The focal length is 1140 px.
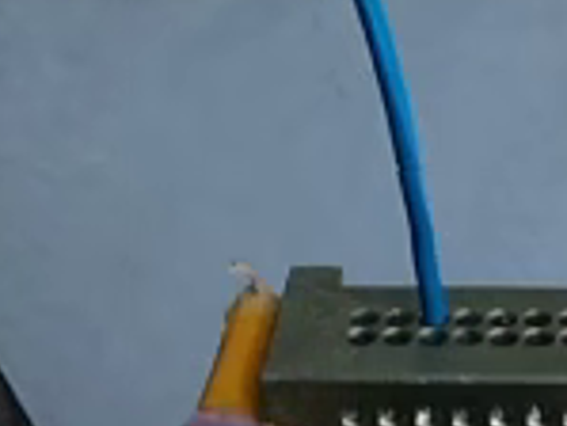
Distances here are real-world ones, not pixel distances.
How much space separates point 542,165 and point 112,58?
260 millimetres

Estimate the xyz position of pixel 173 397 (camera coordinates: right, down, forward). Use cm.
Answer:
(-7.5, 12.8, 82.3)

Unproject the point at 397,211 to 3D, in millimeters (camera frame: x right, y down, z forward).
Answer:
(70, -1, 704)

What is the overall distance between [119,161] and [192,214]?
5.5cm

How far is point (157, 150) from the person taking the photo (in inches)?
28.26

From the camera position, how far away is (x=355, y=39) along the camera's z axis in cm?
64.9

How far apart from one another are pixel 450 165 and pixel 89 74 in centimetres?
22.0

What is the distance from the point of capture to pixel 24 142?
734 mm

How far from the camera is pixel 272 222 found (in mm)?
728

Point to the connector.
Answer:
[462,416]

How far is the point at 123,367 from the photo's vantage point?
81.8 centimetres

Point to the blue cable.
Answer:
[378,43]

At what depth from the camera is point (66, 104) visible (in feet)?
2.34

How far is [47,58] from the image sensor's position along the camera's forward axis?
2.286ft

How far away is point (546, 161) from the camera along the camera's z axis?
2.185 ft

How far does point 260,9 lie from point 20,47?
0.15m
